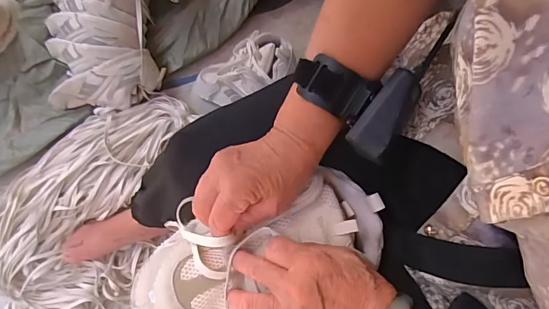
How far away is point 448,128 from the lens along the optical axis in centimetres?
30.1

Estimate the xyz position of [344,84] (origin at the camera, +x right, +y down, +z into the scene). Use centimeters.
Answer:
(5.4, -5.3, 30.5)

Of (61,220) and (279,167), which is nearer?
(279,167)

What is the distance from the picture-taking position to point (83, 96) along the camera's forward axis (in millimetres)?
784

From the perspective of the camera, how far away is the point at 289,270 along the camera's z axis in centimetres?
30.1

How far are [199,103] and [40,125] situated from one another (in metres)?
0.336

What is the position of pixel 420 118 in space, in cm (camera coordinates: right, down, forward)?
(11.9, -3.0, 32.7)

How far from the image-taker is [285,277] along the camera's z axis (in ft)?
0.991

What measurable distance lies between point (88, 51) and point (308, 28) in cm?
45.5

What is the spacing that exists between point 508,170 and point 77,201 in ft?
2.331

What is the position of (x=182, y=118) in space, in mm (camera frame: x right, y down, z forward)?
(-174, -69, 758)

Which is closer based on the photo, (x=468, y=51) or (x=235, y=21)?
(x=468, y=51)

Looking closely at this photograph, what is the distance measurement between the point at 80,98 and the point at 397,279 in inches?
27.05

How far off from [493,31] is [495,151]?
0.193ft

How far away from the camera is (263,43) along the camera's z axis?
0.751 m

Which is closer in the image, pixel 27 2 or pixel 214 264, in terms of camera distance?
pixel 214 264

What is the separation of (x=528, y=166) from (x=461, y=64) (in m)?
0.071

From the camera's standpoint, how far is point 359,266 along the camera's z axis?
304 millimetres

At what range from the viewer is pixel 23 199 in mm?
727

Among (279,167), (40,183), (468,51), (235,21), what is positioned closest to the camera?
(468,51)

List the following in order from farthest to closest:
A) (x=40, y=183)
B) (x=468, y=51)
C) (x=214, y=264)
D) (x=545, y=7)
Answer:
1. (x=40, y=183)
2. (x=214, y=264)
3. (x=468, y=51)
4. (x=545, y=7)

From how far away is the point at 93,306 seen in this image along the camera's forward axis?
74.2 cm

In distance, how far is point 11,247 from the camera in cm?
70.9
